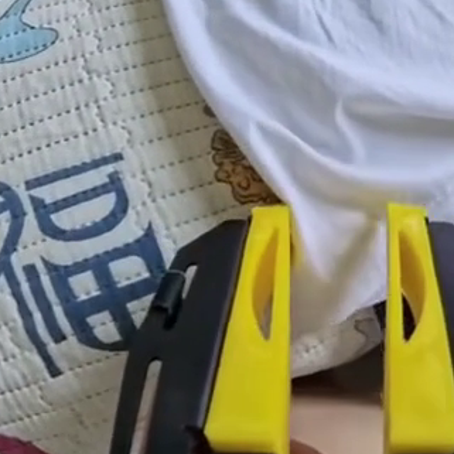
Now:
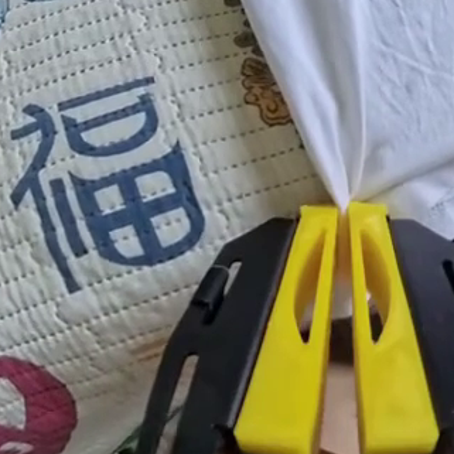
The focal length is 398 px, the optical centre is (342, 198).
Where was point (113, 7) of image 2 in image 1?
[78, 72]
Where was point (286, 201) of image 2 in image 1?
hidden
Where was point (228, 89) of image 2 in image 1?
[199, 165]
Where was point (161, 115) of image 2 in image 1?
[132, 195]
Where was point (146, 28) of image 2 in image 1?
[112, 97]
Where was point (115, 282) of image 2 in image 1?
[95, 367]
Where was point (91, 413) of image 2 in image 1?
out of view
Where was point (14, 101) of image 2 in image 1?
out of view
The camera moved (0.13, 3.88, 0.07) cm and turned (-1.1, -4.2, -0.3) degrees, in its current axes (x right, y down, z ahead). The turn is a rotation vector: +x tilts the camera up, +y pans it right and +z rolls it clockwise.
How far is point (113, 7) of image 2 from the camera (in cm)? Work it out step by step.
Match in image 1: (78, 72)
Lens distortion: too large to triangulate
Depth ≈ 20.3 cm
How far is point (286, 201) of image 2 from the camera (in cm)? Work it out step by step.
Match in image 1: hidden, so can't triangulate
Depth ≈ 21.4 cm
